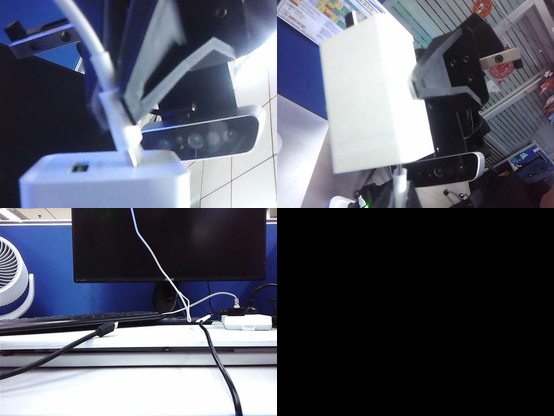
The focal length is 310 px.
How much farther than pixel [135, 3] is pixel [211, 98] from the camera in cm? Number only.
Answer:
7.9
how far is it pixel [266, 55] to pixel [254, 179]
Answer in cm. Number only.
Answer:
148.8
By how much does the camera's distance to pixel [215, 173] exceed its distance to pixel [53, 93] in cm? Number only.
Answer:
275.4
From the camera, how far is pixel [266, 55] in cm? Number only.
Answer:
342.4
